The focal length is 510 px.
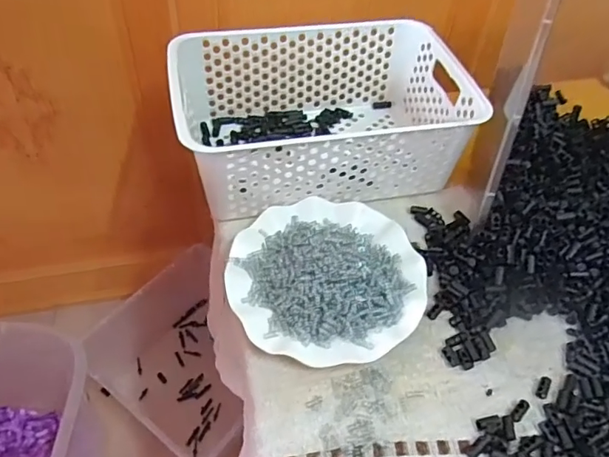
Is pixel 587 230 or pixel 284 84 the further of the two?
pixel 284 84

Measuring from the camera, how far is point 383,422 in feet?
1.346

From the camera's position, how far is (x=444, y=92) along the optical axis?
58.2cm

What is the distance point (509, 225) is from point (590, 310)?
10.5cm

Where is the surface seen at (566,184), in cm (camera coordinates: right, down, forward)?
(27.5, -4.6, 53.4)

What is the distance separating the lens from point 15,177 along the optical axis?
0.754 m

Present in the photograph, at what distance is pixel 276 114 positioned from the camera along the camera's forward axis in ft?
2.148

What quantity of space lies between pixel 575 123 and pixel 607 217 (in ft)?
0.469

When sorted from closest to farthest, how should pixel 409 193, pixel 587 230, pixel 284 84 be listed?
pixel 587 230 → pixel 409 193 → pixel 284 84

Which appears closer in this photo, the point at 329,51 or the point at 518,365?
the point at 518,365

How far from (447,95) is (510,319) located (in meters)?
0.258

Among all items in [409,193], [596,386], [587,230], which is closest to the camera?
[596,386]

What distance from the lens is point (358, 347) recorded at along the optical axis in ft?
1.429

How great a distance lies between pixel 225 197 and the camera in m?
0.508

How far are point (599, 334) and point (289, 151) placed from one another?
327mm

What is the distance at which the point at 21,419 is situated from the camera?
0.847 meters

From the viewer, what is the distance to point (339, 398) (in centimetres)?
42.0

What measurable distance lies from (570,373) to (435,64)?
0.361m

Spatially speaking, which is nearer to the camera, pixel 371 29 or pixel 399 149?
pixel 399 149

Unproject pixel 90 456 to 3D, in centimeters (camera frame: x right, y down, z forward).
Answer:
(-33.5, 35.7, 79.6)

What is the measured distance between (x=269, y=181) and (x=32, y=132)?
16.04 inches

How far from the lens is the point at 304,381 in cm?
42.8

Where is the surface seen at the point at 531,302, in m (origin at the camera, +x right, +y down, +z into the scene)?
(0.213, 0.069, 0.476)
